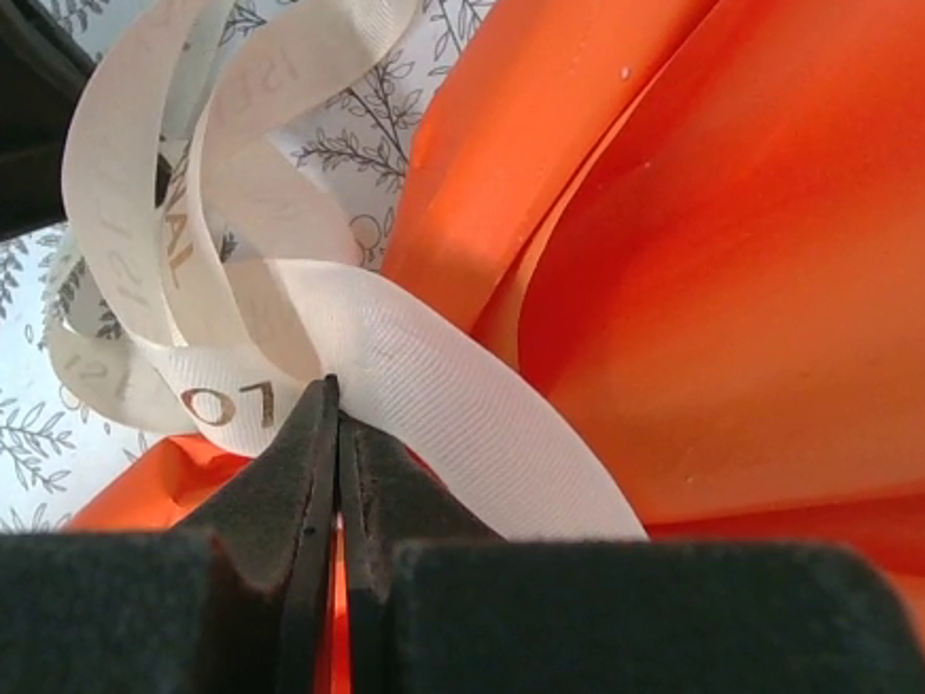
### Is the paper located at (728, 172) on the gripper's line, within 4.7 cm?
no

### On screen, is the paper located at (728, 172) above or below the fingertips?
above

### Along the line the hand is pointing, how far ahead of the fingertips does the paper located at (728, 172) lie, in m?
0.053 m

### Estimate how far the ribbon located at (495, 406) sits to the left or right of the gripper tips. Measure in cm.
right 2.4 cm

